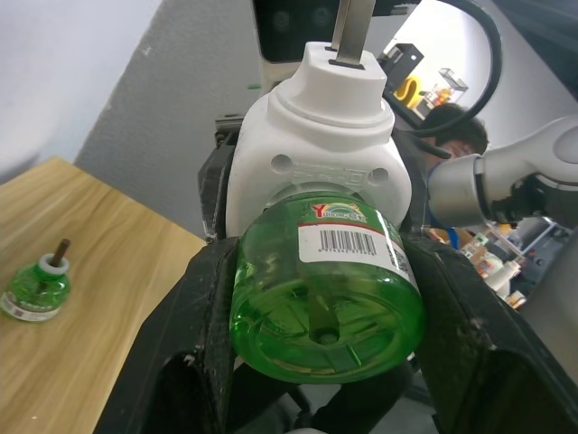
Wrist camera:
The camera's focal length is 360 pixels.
how far away is the surface at column 165, row 304 from the bottle seen at column 327, row 279
(A) 11 centimetres
(B) 3 centimetres
(C) 6 centimetres
(B) 3 centimetres
how far away is the surface at column 57, row 143 from the surface at column 223, row 344
(A) 35 centimetres
(B) 65 centimetres
(B) 65 centimetres
how far away is the surface at column 363, row 74 from the surface at column 275, row 137
(A) 5 centimetres
(B) 3 centimetres
(B) 3 centimetres
how far away is the surface at column 44, row 340 from the surface at column 88, row 108
(A) 83 centimetres
(B) 46 centimetres
(B) 46 centimetres
From the camera, how far is the bottle seen at column 327, row 279?
(A) 13 centimetres
(B) 2 centimetres
(C) 3 centimetres
(D) 7 centimetres
(D) 7 centimetres
Tell which is farther away: the surface at column 275, row 137 or the surface at column 57, row 143.
(A) the surface at column 57, row 143
(B) the surface at column 275, row 137
(A) the surface at column 57, row 143
Camera-wise, the surface at column 44, row 340 or the surface at column 223, row 344, which is closer?
(A) the surface at column 223, row 344
(B) the surface at column 44, row 340
(A) the surface at column 223, row 344
Can you tell me which is farther away, the surface at column 363, row 74 or the surface at column 88, row 108?
(A) the surface at column 363, row 74
(B) the surface at column 88, row 108
(B) the surface at column 88, row 108
